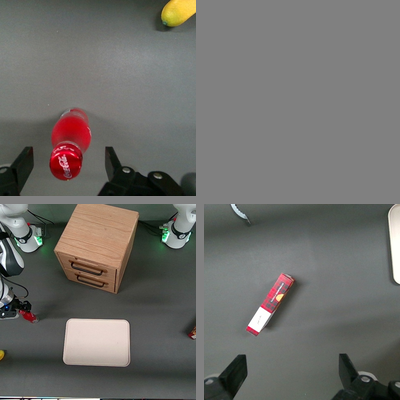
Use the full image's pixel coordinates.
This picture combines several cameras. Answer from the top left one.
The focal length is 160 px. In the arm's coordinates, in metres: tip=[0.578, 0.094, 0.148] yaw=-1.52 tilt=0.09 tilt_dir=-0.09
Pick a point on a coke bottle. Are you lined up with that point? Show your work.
Coke bottle: at (70, 143)
Spot straight below the gripper: (67, 152)
Offset right in the image ≈ 0.004 m
Offset up in the image ≈ 0.018 m
Image right, in the arm's axes = (cos(yaw), sin(yaw)) = (cos(-1.52), sin(-1.52)) = (0.051, -0.999)
Image up, in the arm's axes = (-sin(yaw), cos(yaw)) = (0.999, 0.051)
Move = offset right · image right + offset up · image up = 0.004 · (0.051, -0.999) + 0.018 · (0.999, 0.051) = (0.018, -0.003) m
Goal = tip + move = (0.578, 0.094) + (0.018, -0.003) = (0.596, 0.091) m
Length of the move = √(0.018² + (-0.003)²) = 0.018 m
Lined up (within 0.02 m)? 0.018 < 0.02, so yes
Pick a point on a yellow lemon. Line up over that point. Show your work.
Yellow lemon: at (183, 11)
Spot straight below the gripper: (67, 152)
Offset right in the image ≈ 0.192 m
Offset up in the image ≈ 0.190 m
Image right, in the arm's axes = (cos(yaw), sin(yaw)) = (cos(-1.52), sin(-1.52)) = (0.051, -0.999)
Image up, in the arm's axes = (-sin(yaw), cos(yaw)) = (0.999, 0.051)
Move = offset right · image right + offset up · image up = 0.192 · (0.051, -0.999) + 0.190 · (0.999, 0.051) = (0.200, -0.182) m
Goal = tip + move = (0.578, 0.094) + (0.200, -0.182) = (0.778, -0.088) m
Length of the move = √(0.200² + (-0.182)²) = 0.270 m
Lined up before the move (within 0.02 m)? 0.270 ≥ 0.02, so no
